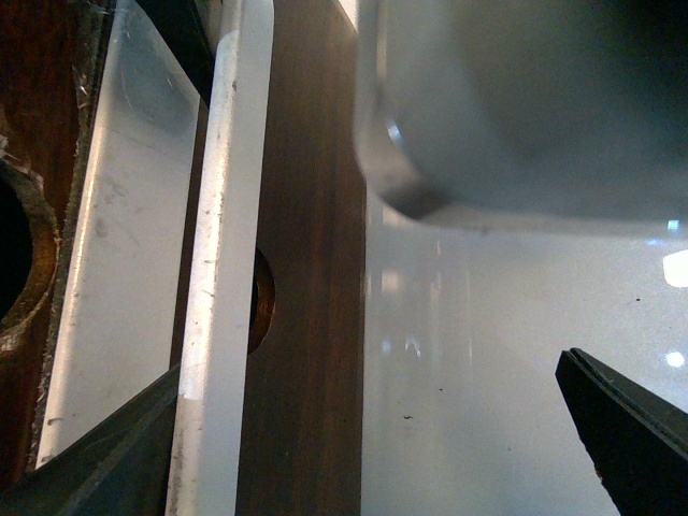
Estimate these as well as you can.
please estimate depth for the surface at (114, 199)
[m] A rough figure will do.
0.10
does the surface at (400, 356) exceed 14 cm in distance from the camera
Yes.
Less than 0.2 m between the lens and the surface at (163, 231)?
Yes.
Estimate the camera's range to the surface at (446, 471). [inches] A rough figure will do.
9
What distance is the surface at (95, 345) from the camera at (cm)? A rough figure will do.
9
